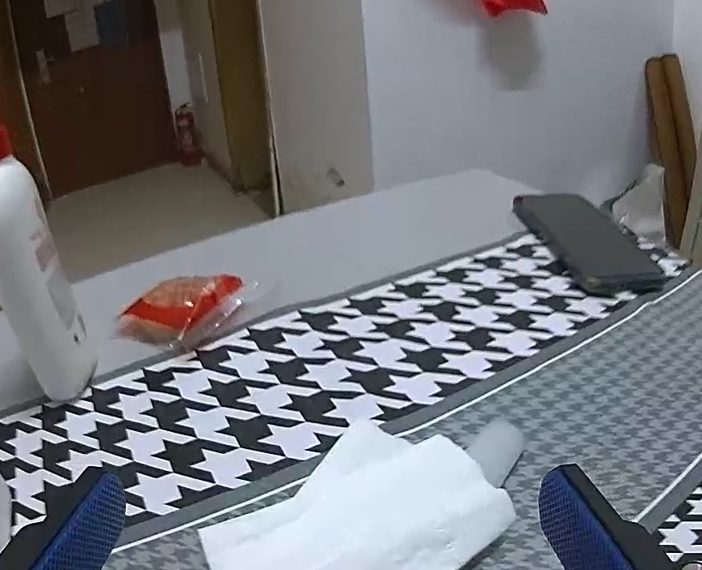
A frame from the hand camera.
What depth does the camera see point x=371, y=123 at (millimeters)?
1296 millimeters

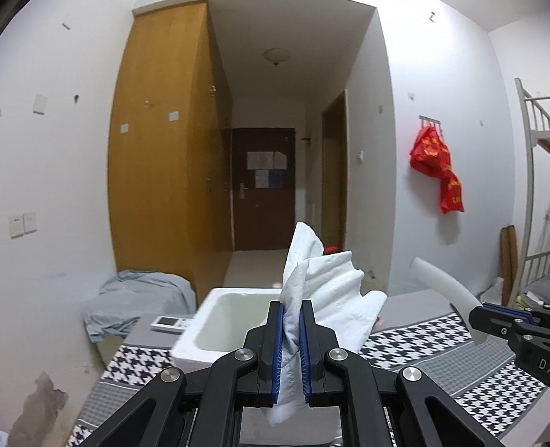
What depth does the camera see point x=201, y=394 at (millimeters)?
56 millimeters

